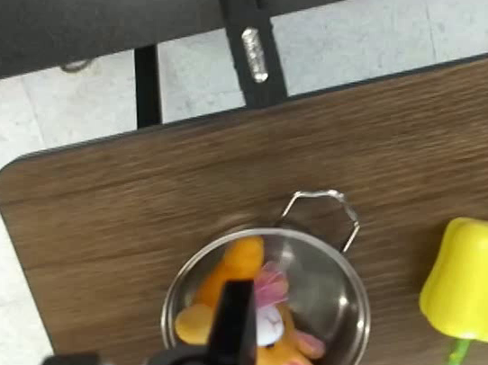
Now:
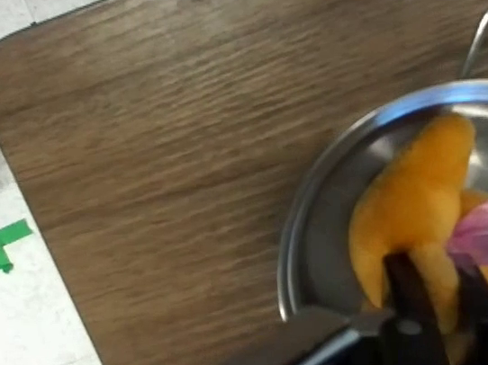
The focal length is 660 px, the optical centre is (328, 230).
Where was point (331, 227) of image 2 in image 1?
[195, 286]
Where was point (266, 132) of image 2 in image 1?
[163, 229]
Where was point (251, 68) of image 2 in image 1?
[157, 194]
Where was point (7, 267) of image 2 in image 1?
out of view
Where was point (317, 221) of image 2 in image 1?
[187, 283]
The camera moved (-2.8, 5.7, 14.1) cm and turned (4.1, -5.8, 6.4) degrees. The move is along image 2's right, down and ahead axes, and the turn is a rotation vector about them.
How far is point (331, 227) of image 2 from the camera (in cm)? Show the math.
Match in image 1: (195, 286)
Lens distortion: small
With the camera's turn undone = (195, 286) rotated by (-4.1, 5.8, -6.4) degrees = (272, 343)
Disparity in y = 343 - 227 = 116 px
Pixels from centre = 343 - 230 = 113 px
Depth = (focal length * move down - pixels from centre * move ahead) / disparity = (660 * 5.7 - 113 * 14.1) / 116 = (3762 - 1593.3) / 116 = 2168.7 / 116 = 18.7 cm
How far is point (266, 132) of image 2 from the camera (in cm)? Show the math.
Match in image 1: (163, 229)
Lens distortion: small
With the camera's turn undone = (163, 229) rotated by (-4.1, 5.8, -6.4) degrees = (235, 290)
Disparity in y = 290 - 132 = 158 px
Pixels from centre = 290 - 230 = 60 px
Depth = (focal length * move down - pixels from centre * move ahead) / disparity = (660 * 5.7 - 60 * 14.1) / 158 = (3762 - 846) / 158 = 2916 / 158 = 18.5 cm
